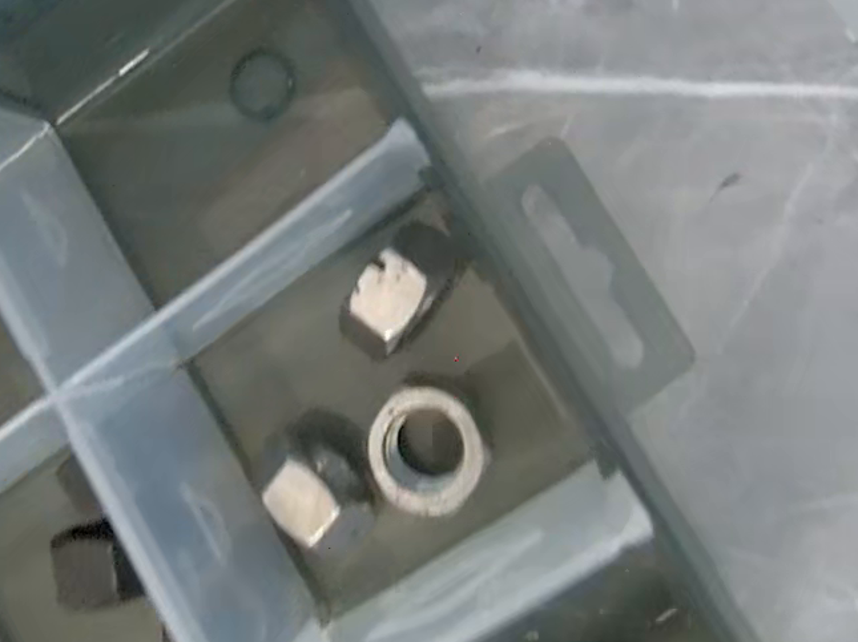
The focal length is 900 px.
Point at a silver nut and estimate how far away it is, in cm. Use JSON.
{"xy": [314, 491], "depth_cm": 17.8}
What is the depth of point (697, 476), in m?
0.185
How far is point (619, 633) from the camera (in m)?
0.187
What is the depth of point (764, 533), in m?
0.183
